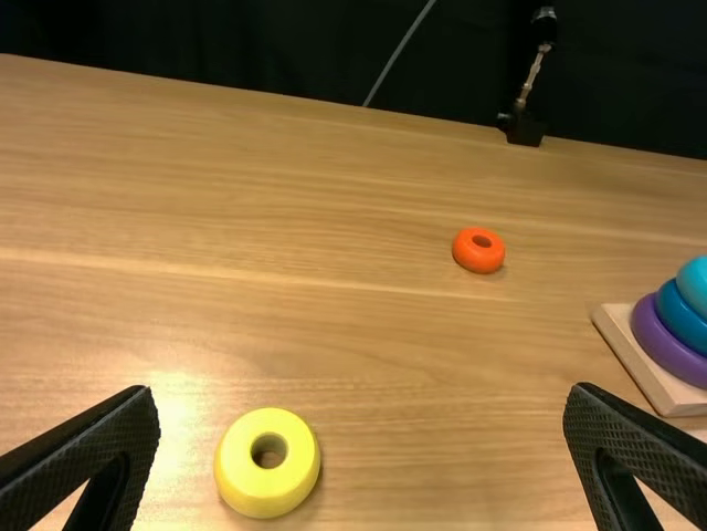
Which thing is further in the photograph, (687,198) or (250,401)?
(687,198)

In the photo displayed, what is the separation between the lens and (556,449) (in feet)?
0.794

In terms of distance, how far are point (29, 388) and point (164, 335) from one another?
68 mm

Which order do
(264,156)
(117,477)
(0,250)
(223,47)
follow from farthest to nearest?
(223,47) > (264,156) > (0,250) > (117,477)

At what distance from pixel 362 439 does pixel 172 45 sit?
65.8 centimetres

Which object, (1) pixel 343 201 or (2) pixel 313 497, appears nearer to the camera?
(2) pixel 313 497

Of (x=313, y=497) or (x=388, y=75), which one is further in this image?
(x=388, y=75)

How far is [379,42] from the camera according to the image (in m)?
0.658

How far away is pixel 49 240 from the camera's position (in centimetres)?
29.9

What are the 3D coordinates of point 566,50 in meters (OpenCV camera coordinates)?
(0.331, -0.337, 0.677)

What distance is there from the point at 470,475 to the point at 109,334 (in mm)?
216

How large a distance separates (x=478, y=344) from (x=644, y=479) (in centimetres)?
23.7

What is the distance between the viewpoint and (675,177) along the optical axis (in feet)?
1.936

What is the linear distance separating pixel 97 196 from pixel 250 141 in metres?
0.167

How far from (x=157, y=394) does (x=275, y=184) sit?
0.752 ft

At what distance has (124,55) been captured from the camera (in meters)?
0.654

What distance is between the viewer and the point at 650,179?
1.863 ft

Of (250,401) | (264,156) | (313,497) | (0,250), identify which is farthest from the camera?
(264,156)

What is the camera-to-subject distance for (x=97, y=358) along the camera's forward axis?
23.7 centimetres

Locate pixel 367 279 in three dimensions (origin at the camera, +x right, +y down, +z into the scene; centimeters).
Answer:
(0.8, 1.2, 32.5)

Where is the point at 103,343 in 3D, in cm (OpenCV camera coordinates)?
(-14.5, 4.6, 24.5)

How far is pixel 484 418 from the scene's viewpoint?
249 mm

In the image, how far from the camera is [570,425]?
3.15 inches
